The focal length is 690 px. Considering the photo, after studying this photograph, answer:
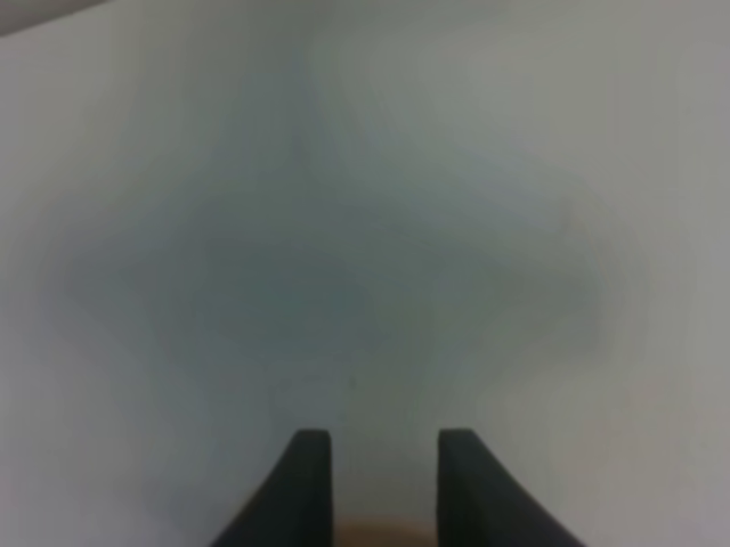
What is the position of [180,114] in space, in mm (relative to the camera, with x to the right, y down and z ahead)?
(-55, -47, 201)

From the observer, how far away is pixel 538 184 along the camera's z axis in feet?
0.655

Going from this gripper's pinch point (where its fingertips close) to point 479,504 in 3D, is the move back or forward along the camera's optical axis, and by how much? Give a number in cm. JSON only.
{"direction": "back", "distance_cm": 3.2}

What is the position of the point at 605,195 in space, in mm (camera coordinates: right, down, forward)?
(67, -24, 199)

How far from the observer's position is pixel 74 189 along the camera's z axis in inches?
7.82

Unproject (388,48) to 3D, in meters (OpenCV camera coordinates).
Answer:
(0.005, -0.068, 0.205)

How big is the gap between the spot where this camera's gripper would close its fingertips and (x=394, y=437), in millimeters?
68

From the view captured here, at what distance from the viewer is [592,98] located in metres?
0.203

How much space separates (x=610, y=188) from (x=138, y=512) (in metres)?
0.158

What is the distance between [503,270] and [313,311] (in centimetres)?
5.5

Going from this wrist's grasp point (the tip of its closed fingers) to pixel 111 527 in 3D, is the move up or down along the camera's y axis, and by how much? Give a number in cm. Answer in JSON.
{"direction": "down", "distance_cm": 3.6}

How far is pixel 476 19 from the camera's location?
20.6 cm

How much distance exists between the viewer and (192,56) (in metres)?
0.204

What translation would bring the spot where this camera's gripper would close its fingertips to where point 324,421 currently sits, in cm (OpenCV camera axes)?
(-1.6, 0.9, 6.6)

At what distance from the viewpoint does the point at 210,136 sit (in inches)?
7.88

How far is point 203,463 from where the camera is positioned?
188 mm

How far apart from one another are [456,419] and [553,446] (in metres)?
0.027

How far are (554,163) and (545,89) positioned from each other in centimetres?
2.2

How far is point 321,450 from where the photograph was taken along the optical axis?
108 mm

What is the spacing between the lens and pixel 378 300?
19.5cm

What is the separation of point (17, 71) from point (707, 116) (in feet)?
0.657

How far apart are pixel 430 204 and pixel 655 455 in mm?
93
